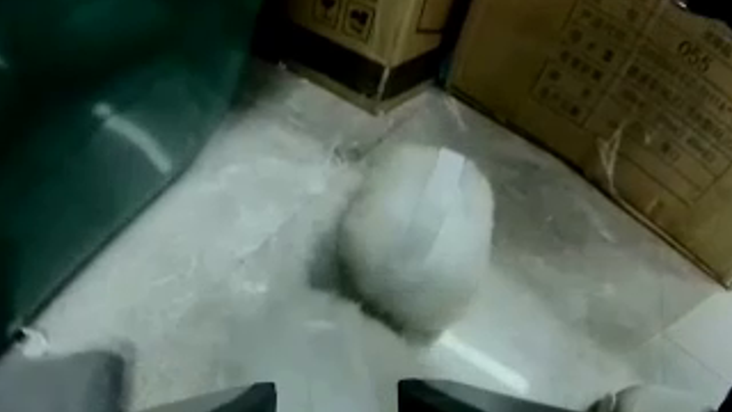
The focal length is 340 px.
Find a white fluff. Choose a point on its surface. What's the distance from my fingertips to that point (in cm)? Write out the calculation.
Where the fingertips would meet: at (355, 380), depth: about 11.0 cm
White fluff: at (444, 255), depth: about 23.1 cm
Forward = object depth - fingertip depth = 23.1 - 11.0 = 12.1 cm
Right of the fingertips: about 7.0 cm
Down from the fingertips: about -3.1 cm
Total distance = sqrt(forward^2 + right^2 + down^2) = sqrt(12.1^2 + 7.0^2 + (-3.1)^2) = 14.3 cm
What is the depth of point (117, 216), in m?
0.25
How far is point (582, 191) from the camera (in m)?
0.45
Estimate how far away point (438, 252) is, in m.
0.23
